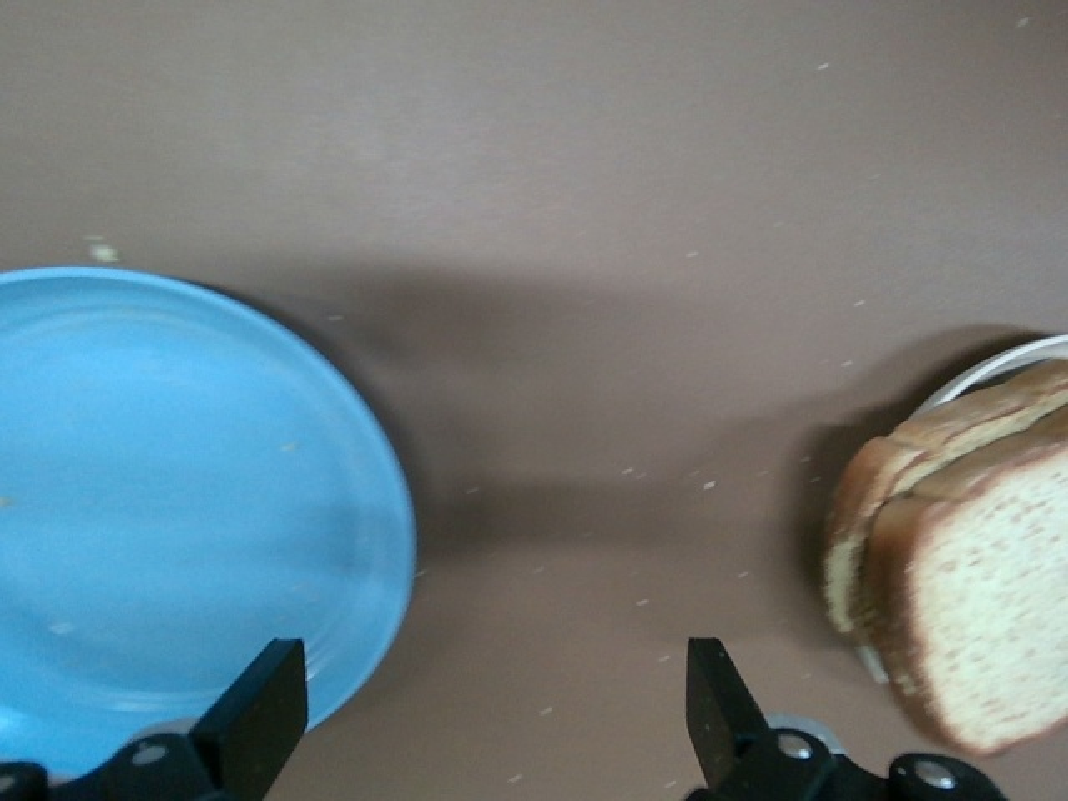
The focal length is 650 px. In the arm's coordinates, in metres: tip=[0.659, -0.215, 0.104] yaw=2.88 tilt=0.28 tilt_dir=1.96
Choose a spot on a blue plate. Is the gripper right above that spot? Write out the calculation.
Blue plate: at (169, 503)
Spot straight below the gripper: (468, 479)
Gap right in the image ~ -0.115 m
Gap up in the image ~ 0.003 m
Image right, in the arm's axes = (cos(yaw), sin(yaw)) = (cos(2.88), sin(2.88)) = (-0.966, 0.259)
Image up, in the arm's axes = (-sin(yaw), cos(yaw)) = (-0.259, -0.966)
Move = gap right * image right + gap up * image up = -0.115 * (-0.966, 0.259) + 0.003 * (-0.259, -0.966) = (0.110, -0.033) m
Target = tip + move = (0.659, -0.215) + (0.110, -0.033) = (0.769, -0.248) m
Distance to move = sqrt(0.110**2 + (-0.033)**2) = 0.115 m
Lined up (within 0.02 m)? 0.115 >= 0.02, so no
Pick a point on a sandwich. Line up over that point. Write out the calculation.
Sandwich: at (968, 584)
Spot straight below the gripper: (468, 479)
Gap right in the image ~ 0.184 m
Gap up in the image ~ -0.034 m
Image right, in the arm's axes = (cos(yaw), sin(yaw)) = (cos(2.88), sin(2.88)) = (-0.966, 0.259)
Image up, in the arm's axes = (-sin(yaw), cos(yaw)) = (-0.259, -0.966)
Move = gap right * image right + gap up * image up = 0.184 * (-0.966, 0.259) + (-0.034) * (-0.259, -0.966) = (-0.169, 0.081) m
Target = tip + move = (0.659, -0.215) + (-0.169, 0.081) = (0.490, -0.134) m
Distance to move = sqrt((-0.169)**2 + 0.081**2) = 0.187 m
Lined up before the move (within 0.02 m)? 0.187 >= 0.02, so no
